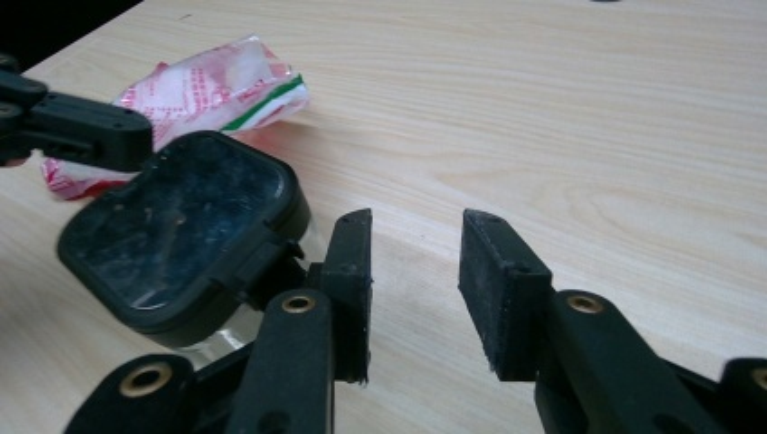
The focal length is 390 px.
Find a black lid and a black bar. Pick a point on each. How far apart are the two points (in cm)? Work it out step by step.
Black lid: at (181, 235), depth ~ 13.8 cm
Black bar: at (73, 127), depth ~ 15.4 cm
Gap across the image ~ 6.6 cm
Depth gap = 15.4 - 13.8 = 1.6 cm
Distance = sqrt(gap across the image**2 + depth gap**2) = sqrt(6.6**2 + 1.6**2) = 6.8 cm
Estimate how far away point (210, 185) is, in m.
0.150
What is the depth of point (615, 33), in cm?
31.9
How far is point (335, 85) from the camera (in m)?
0.330
